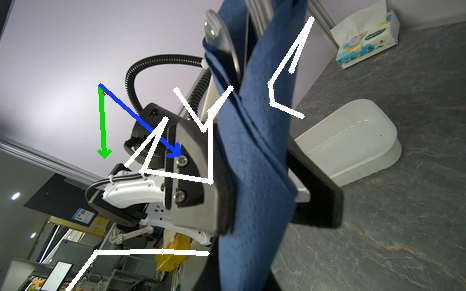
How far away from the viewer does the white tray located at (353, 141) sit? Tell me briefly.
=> About 417 millimetres.
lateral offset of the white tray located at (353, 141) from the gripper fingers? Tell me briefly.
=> Maybe 304 millimetres right.
